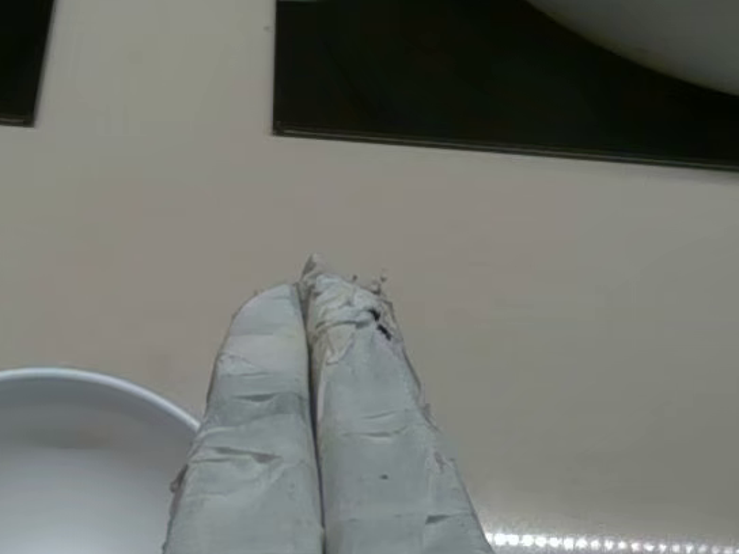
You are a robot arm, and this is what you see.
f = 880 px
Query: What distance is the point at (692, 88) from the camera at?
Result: 37 cm
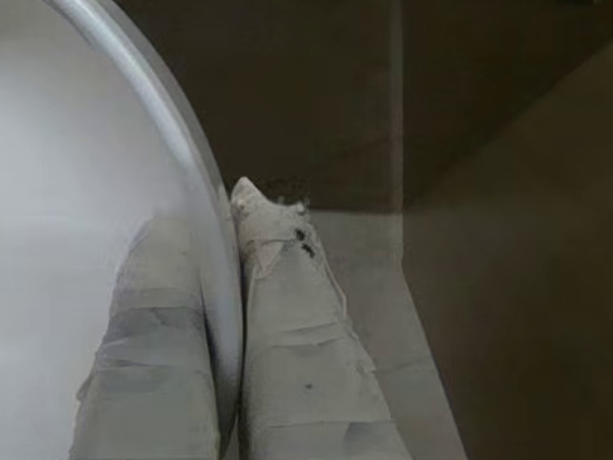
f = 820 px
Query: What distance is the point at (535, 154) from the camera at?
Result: 50 cm
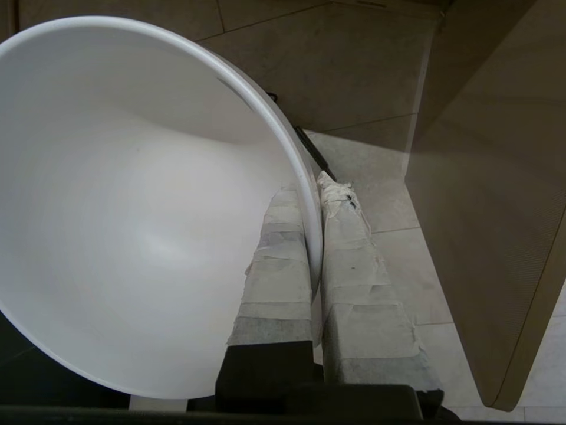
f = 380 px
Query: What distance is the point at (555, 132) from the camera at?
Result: 28 cm
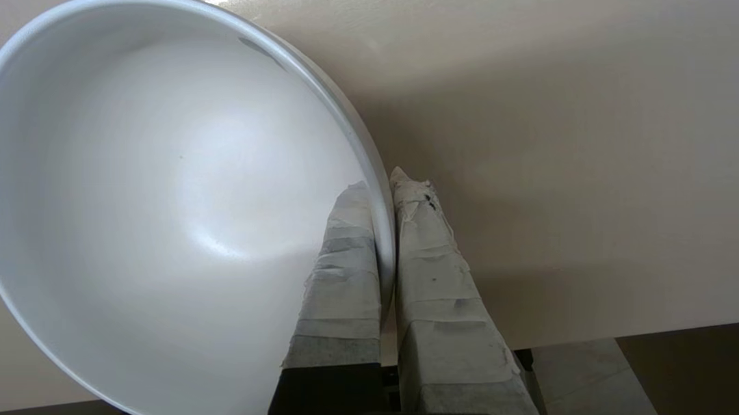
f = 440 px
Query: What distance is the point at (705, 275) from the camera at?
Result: 15 cm
